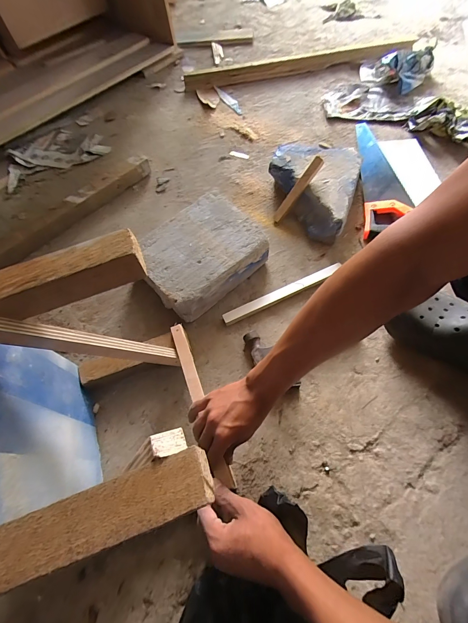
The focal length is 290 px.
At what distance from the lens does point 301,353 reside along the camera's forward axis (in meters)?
0.339

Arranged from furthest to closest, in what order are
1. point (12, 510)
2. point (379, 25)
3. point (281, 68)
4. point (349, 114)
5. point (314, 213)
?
point (379, 25), point (281, 68), point (349, 114), point (314, 213), point (12, 510)

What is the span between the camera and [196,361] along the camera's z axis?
55.6 centimetres

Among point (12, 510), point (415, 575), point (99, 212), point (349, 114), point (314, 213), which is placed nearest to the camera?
point (12, 510)

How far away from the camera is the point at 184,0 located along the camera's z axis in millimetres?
1301

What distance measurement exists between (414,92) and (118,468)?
1273 millimetres

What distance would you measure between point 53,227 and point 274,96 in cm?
80.7

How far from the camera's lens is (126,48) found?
3.402 feet

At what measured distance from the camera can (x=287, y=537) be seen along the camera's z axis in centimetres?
32.7

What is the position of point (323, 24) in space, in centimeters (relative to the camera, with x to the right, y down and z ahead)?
(36.6, -117.9, 120.4)

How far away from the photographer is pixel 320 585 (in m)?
0.274

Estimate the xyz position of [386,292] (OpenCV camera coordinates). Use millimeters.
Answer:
(137, -17, 264)

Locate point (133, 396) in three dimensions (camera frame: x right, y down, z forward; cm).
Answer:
(-18.3, 15.4, 53.4)

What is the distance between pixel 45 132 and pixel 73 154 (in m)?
0.170

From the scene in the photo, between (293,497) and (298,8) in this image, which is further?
(298,8)

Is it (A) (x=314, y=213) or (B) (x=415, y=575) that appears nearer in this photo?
(B) (x=415, y=575)

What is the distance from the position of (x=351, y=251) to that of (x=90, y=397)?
60.3cm

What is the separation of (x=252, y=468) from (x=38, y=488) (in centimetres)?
28.8

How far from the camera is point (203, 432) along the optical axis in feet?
1.335

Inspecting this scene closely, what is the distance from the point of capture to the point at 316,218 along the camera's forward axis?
646mm

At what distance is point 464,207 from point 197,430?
39.7 cm

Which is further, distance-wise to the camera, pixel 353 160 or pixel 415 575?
pixel 353 160

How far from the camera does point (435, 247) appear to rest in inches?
9.28
